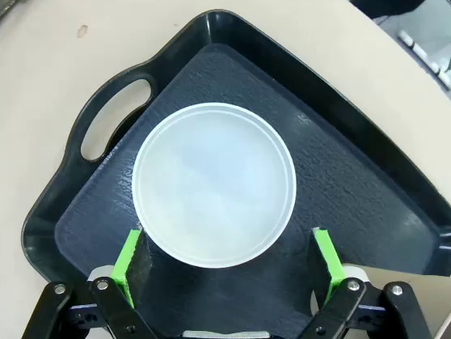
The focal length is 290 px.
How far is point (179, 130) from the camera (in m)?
0.21
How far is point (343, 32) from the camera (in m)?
0.30
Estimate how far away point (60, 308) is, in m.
0.08
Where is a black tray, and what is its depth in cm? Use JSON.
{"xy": [350, 185], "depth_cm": 26.8}
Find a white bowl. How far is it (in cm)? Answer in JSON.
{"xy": [215, 184], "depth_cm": 24.2}
